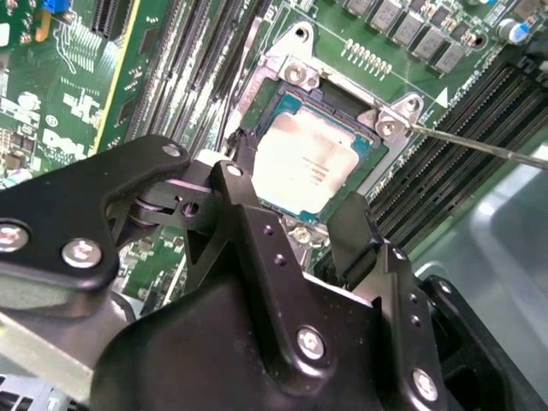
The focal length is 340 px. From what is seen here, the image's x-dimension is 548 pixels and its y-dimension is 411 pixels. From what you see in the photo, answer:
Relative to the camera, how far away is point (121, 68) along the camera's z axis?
112mm

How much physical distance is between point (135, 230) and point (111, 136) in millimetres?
51

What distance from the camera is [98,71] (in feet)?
0.48

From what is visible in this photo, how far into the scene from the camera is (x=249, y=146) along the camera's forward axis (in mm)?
147

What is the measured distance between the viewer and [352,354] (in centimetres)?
7.6

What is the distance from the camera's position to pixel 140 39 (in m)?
0.12

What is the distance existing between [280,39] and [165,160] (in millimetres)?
71

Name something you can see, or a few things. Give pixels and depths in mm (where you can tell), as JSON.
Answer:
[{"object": "socket", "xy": [295, 73], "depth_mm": 138}, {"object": "thin wire lever", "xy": [480, 146]}, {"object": "cpu", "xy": [312, 163], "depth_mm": 157}]

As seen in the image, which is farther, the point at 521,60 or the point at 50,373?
the point at 521,60

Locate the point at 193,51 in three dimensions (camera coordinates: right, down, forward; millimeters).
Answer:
(-32, -61, 137)

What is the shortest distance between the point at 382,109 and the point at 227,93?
0.07m

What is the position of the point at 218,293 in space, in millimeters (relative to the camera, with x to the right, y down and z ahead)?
(-12, 20, 73)

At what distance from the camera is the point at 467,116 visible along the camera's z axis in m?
0.15

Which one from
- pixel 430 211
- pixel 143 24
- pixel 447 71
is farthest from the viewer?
pixel 430 211

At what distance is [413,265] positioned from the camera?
0.641ft

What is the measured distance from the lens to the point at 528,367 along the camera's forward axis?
123 mm

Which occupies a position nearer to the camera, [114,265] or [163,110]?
[114,265]

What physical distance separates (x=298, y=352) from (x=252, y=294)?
0.056ft
